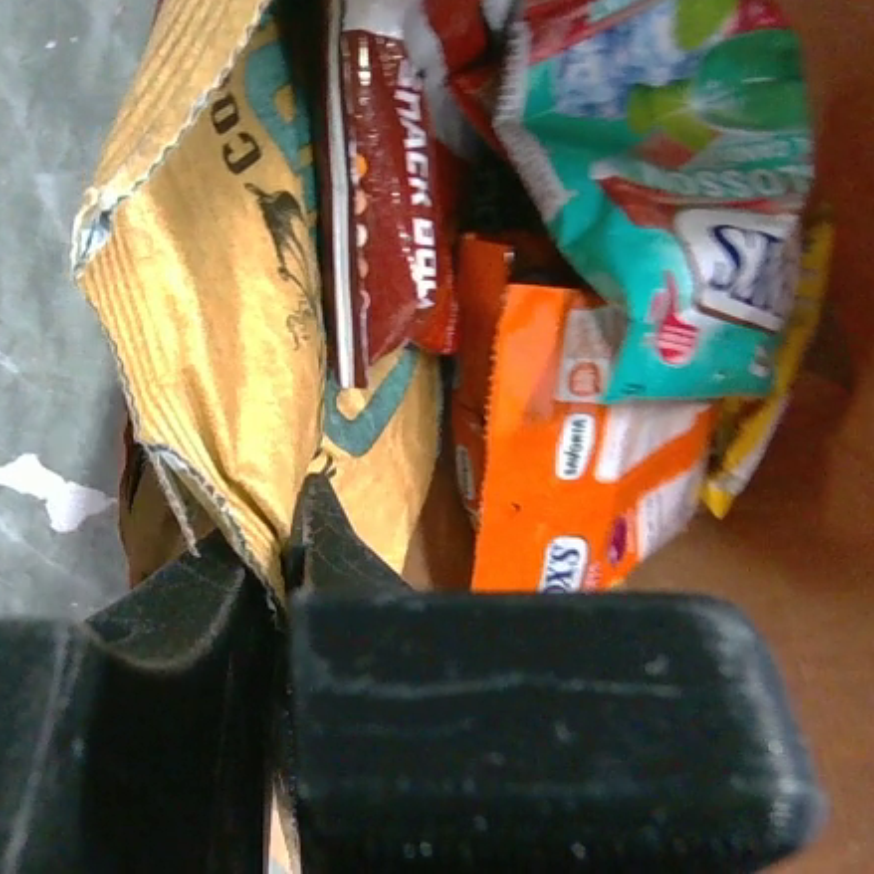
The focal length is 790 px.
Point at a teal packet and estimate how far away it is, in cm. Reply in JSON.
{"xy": [652, 116], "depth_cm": 21.4}
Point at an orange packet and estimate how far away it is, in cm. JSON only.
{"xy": [590, 486], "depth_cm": 23.2}
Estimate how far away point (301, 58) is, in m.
0.152
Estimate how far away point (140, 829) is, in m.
0.046
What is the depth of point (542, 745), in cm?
3.0
